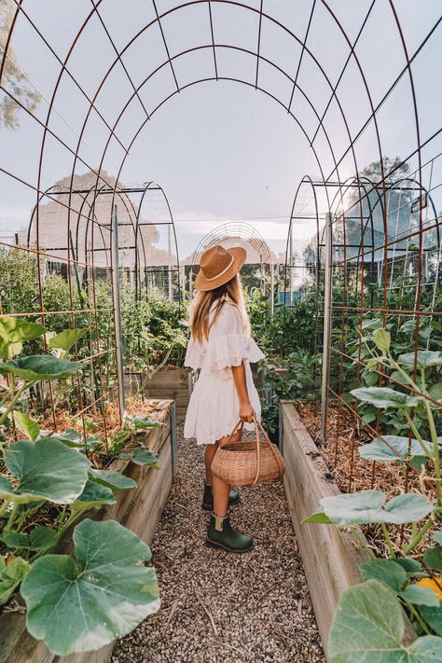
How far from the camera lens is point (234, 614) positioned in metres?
1.53

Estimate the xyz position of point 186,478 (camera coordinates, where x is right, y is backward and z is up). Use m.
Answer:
(-0.23, -2.69, -1.01)

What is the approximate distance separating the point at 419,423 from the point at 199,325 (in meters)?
1.11

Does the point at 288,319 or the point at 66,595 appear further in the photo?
the point at 288,319

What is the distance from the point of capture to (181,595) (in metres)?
1.63

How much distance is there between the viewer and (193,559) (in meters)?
1.86

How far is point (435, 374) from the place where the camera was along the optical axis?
1.90 meters

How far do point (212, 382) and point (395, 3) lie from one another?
234 centimetres

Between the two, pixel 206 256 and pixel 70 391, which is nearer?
pixel 206 256

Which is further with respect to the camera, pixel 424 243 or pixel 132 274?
pixel 132 274

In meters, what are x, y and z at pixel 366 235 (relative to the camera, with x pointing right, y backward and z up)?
(2.91, -7.86, 1.93)

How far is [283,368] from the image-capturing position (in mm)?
3527

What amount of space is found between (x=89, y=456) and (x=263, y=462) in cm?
73

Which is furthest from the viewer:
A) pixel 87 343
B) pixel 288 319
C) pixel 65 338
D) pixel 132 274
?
pixel 132 274

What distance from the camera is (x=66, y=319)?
10.2ft

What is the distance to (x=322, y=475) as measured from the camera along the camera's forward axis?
1.67 meters

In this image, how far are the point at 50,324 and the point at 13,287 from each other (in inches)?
44.5

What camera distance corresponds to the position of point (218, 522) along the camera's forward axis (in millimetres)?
1940

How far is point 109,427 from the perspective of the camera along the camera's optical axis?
6.90ft

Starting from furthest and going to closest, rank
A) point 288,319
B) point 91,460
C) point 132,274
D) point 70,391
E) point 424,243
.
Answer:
point 132,274, point 424,243, point 288,319, point 70,391, point 91,460

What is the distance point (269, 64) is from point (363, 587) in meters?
3.10

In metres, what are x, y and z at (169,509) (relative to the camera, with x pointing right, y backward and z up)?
(-0.30, -2.28, -1.04)

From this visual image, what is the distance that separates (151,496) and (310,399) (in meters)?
1.19
